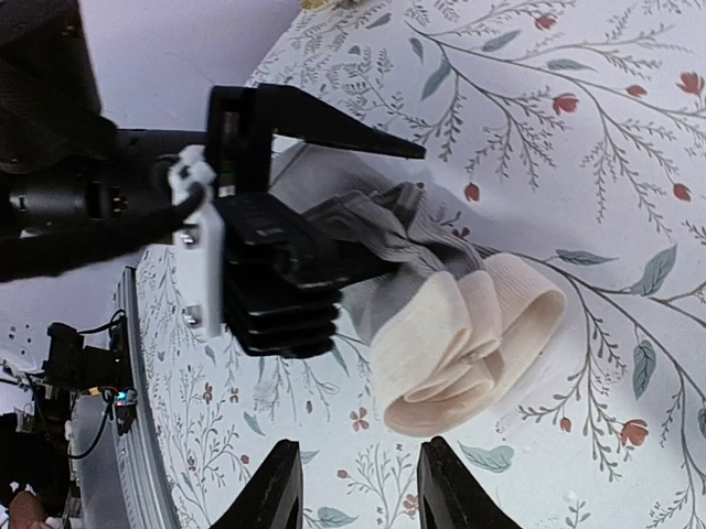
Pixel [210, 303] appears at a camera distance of 9 cm.
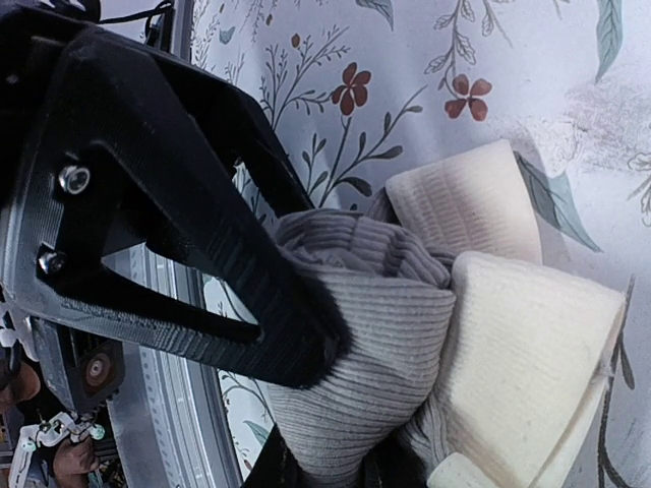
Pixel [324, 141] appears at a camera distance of 12 cm.
